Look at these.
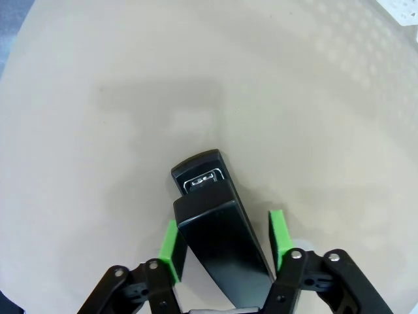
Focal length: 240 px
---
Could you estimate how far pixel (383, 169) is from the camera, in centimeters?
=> 16.2
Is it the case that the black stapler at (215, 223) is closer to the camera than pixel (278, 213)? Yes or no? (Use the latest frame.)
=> yes
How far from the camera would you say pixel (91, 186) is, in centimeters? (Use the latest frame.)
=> 14.5
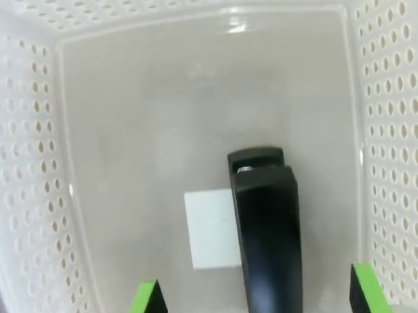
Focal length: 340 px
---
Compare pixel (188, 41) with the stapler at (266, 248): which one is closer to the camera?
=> stapler at (266, 248)
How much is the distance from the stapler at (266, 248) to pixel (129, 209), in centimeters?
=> 9.5
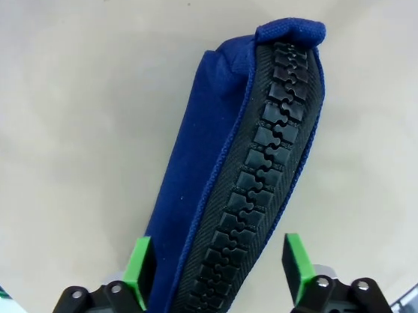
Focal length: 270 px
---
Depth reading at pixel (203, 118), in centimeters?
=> 16.0
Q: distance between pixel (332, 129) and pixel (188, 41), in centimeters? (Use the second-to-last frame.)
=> 10.2
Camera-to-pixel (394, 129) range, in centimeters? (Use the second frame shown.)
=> 16.2
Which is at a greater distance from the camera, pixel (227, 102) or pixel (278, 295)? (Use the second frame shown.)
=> pixel (227, 102)
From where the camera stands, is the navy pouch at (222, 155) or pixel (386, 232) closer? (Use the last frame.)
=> navy pouch at (222, 155)
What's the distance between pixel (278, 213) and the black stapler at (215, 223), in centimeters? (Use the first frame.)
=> 5.3
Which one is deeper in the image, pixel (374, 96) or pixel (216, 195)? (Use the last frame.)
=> pixel (374, 96)
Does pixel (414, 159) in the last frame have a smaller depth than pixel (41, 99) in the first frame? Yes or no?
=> no
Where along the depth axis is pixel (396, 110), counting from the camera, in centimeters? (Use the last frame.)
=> 16.6
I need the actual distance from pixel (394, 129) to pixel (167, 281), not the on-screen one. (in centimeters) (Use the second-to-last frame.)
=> 16.6
